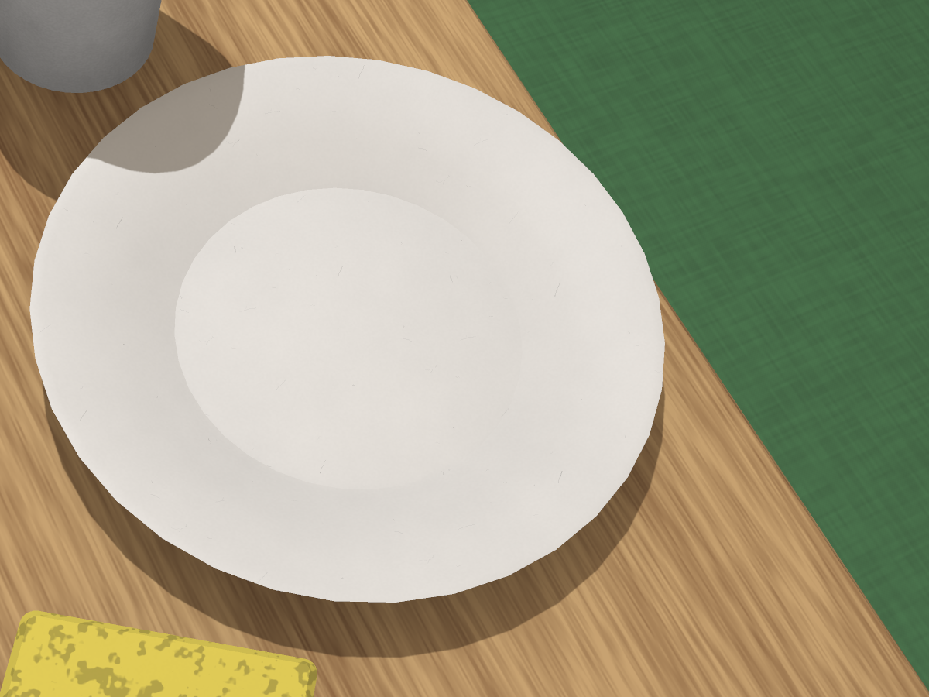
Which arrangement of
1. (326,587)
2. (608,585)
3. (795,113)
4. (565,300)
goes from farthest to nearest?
1. (795,113)
2. (565,300)
3. (608,585)
4. (326,587)

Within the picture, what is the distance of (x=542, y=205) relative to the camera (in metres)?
0.476

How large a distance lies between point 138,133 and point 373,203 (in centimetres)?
7.1

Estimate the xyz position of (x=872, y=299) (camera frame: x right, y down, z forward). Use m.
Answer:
(0.375, -0.045, 1.474)

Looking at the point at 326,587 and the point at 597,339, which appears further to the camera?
the point at 597,339

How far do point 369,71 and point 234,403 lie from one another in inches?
4.51

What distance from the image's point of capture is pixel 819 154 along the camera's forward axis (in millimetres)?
1551

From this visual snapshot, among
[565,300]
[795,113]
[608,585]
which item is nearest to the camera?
[608,585]

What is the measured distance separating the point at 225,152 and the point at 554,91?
1088mm

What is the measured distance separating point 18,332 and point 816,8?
4.431 ft

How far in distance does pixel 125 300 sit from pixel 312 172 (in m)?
0.072

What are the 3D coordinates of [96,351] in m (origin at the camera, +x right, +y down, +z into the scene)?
(-0.097, 0.001, 0.423)

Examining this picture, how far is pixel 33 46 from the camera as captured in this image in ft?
1.515

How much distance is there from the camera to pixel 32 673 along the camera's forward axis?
1.199ft

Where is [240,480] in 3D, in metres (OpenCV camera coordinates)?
(-0.058, 0.034, 0.418)

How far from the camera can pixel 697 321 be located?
4.672 feet

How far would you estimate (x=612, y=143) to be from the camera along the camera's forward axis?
59.40 inches

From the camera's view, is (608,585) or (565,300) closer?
(608,585)

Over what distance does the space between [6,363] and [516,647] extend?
0.511 ft

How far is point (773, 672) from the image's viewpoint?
0.429 m

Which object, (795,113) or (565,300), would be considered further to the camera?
(795,113)

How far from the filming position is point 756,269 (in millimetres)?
1466

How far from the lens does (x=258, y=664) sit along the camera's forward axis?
1.236ft
